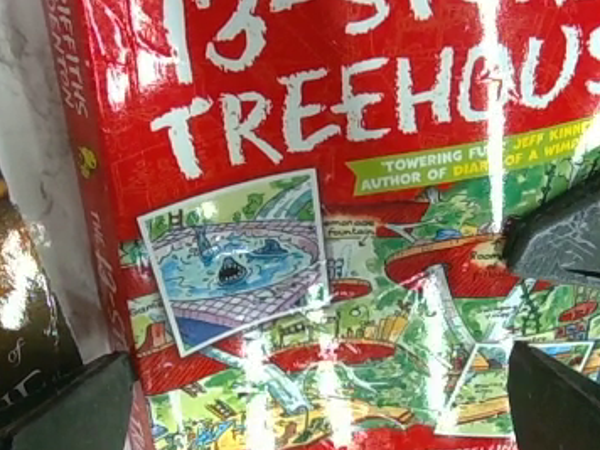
* **measured depth of the spot at x=385, y=192 (cm):** 14.2
* **less depth (the spot at x=78, y=437 vs the spot at x=482, y=208):** spot at x=78, y=437
* **deeper object, the spot at x=393, y=61 vs the spot at x=218, y=321:** spot at x=218, y=321
